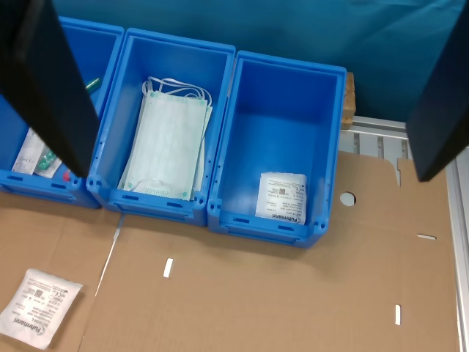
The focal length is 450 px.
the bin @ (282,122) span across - 14.8cm.
